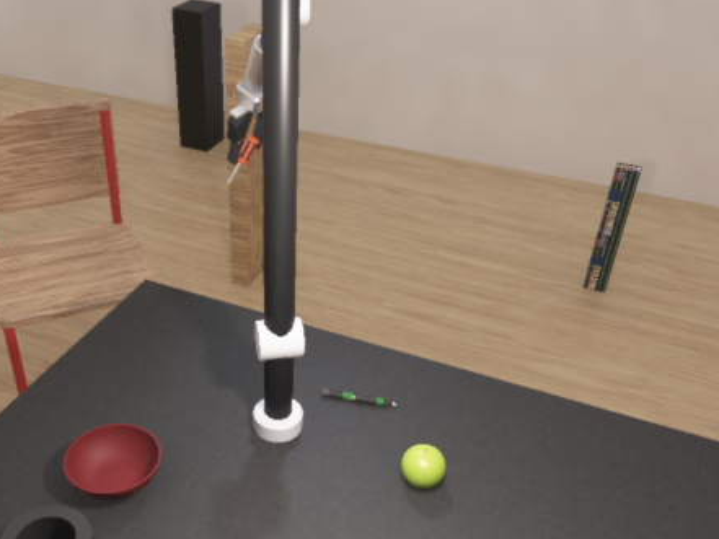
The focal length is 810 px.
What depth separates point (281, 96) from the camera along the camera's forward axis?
95.6 centimetres

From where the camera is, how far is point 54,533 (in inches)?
40.58

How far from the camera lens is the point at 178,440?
3.972 feet

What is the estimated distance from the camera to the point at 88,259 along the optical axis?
7.475ft

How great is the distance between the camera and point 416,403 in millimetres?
1324

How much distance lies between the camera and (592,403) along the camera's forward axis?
2615 millimetres

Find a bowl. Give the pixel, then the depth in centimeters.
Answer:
(113, 461), 115.8 centimeters

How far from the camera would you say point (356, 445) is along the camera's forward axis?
123.2 cm
